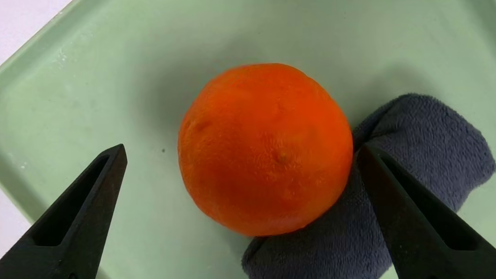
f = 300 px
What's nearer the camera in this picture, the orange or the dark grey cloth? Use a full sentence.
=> Of the two, the orange and the dark grey cloth, the one nearest the camera is the orange.
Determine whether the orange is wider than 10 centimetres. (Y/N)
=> N.
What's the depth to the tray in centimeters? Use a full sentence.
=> Seen from the camera, the tray lies at a depth of 17.3 centimetres.
